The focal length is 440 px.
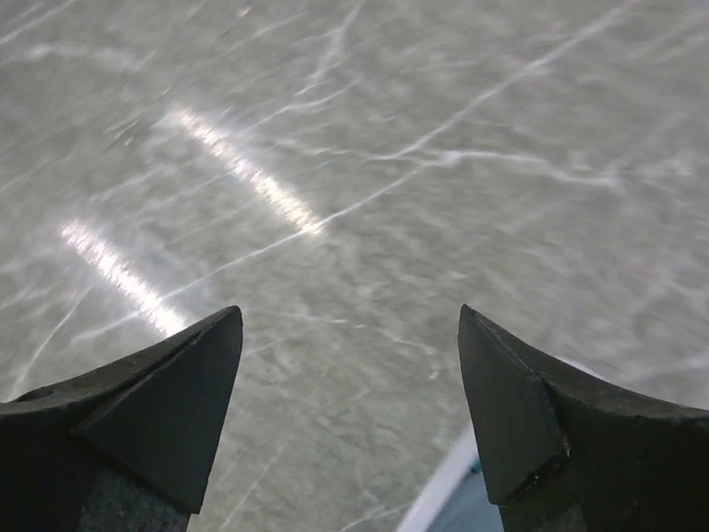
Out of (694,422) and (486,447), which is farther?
(486,447)

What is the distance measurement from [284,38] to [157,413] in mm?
383

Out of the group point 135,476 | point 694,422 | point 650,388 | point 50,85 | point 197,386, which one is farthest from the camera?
point 50,85

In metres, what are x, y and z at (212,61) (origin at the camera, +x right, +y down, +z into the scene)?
(-0.135, -0.181, 0.387)

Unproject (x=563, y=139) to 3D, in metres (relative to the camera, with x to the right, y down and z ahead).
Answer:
(0.177, -0.110, 0.382)

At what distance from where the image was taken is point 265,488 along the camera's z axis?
1.115ft

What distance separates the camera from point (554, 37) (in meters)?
0.40

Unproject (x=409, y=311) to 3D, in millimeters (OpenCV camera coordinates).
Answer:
(38, 40, 360)

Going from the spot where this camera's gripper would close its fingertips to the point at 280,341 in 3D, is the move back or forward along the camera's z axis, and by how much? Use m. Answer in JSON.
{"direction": "forward", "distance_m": 0.206}

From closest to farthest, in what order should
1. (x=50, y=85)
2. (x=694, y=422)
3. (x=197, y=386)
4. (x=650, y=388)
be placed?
(x=694, y=422) < (x=197, y=386) < (x=650, y=388) < (x=50, y=85)

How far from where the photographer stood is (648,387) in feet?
1.16

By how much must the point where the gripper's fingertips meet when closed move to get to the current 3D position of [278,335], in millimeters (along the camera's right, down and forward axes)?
(-64, 40, 206)

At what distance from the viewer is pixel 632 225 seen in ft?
1.22

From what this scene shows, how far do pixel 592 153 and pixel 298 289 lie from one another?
28.2cm

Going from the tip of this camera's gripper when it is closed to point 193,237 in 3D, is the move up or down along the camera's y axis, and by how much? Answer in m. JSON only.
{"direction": "up", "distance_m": 0.040}

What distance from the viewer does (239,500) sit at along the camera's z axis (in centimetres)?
33.8

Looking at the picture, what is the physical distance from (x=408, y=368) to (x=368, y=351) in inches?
1.38

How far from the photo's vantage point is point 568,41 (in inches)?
15.56

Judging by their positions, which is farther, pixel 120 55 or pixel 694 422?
pixel 120 55

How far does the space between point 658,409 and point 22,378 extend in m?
0.43

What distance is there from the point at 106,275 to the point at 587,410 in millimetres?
385

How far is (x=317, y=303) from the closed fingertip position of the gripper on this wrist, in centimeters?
21.3

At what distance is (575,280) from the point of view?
0.36m

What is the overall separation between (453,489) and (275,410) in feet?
0.53

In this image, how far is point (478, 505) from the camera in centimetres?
28.8

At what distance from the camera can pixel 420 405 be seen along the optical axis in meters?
0.35
